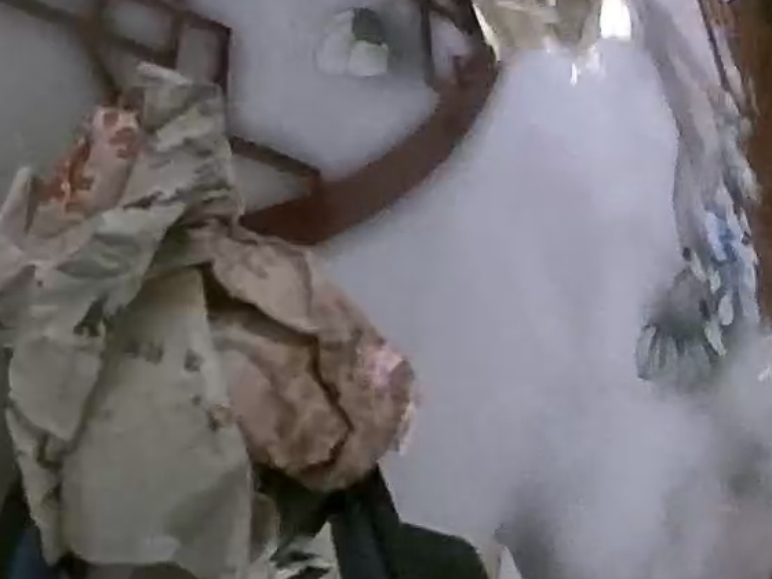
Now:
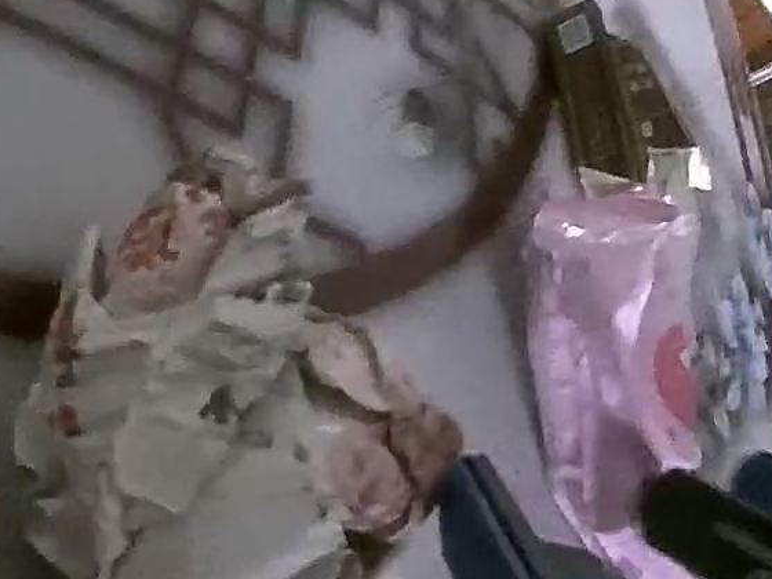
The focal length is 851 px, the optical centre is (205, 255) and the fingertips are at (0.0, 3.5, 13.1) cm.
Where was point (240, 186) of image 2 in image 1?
[154, 101]
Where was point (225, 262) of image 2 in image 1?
[135, 182]
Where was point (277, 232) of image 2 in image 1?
[185, 142]
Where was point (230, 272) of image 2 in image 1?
[139, 191]
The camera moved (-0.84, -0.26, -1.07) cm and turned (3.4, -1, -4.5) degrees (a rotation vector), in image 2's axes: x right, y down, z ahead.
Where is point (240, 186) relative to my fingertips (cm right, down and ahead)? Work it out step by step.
Same point in image 1: (154, 101)
Lens distortion: small
Without the rotation = (154, 101) rotated by (-3.4, 1, 4.5) degrees = (179, 150)
Parallax in x = 179 - 240 = -61 px
Pixels from centre = 179 - 205 = -26 px
Depth = (focal length × move right - pixels from centre × move ahead) / parallax = (851 × (-0.84) - (-26) × (-1.07)) / (-61) = (-714.84 - 27.82) / (-61) = -742.66 / (-61) = 12.2 cm
Right of the camera = (x - centre x) × depth / focal length = (240 - 205) × 12.2 / 851 = 0.5 cm
Down from the camera = (y - centre y) × depth / focal length = (186 - 255) × 12.2 / 851 = -1.0 cm
Offset = (right, down, depth) - fingertips = (0.5, -1.0, 12.2) - (0.0, 3.5, 13.1) = (0.5, -4.5, -0.9) cm
Is that point where the fingertips would close? no
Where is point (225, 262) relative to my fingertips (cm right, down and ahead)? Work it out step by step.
Same point in image 1: (135, 182)
Lens distortion: small
Without the rotation = (135, 182) rotated by (-3.4, 1, 4.5) degrees = (154, 228)
Parallax in x = 154 - 225 = -71 px
Pixels from centre = 154 - 205 = -51 px
Depth = (focal length × move right - pixels from centre × move ahead) / parallax = (851 × (-0.84) - (-51) × (-1.07)) / (-71) = (-714.84 - 54.57) / (-71) = -769.41 / (-71) = 10.8 cm
Right of the camera = (x - centre x) × depth / focal length = (225 - 205) × 10.8 / 851 = 0.3 cm
Down from the camera = (y - centre y) × depth / focal length = (262 - 255) × 10.8 / 851 = 0.1 cm
Offset = (right, down, depth) - fingertips = (0.3, 0.1, 10.8) - (0.0, 3.5, 13.1) = (0.3, -3.4, -2.3) cm
Is that point where the fingertips would close? no
